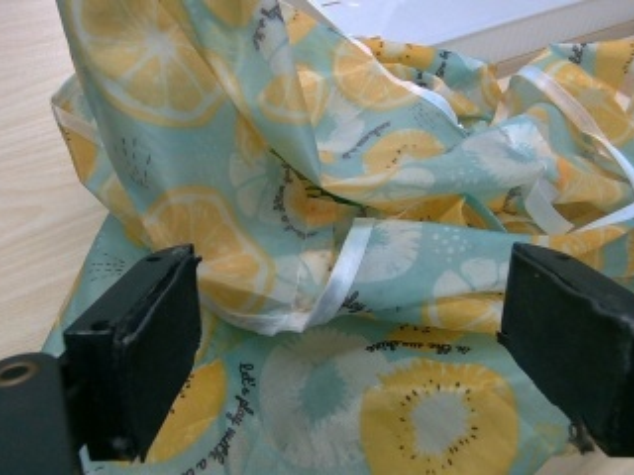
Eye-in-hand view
<question>Point to the cloth.</question>
<answer>(x=373, y=248)</answer>
<question>Give me the depth of the spot at pixel (x=432, y=392). Write numbers in words.</question>
<answer>Sixteen centimetres.</answer>
<question>Tell me the distance between the camera and the spot at pixel (x=450, y=280). Write numbers in words.</question>
<answer>Sixteen centimetres.</answer>
